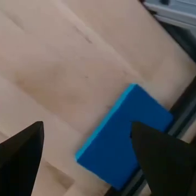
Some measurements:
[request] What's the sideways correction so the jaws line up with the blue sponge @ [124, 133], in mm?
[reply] 48 millimetres right
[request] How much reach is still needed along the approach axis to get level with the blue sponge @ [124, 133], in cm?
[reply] ~8 centimetres
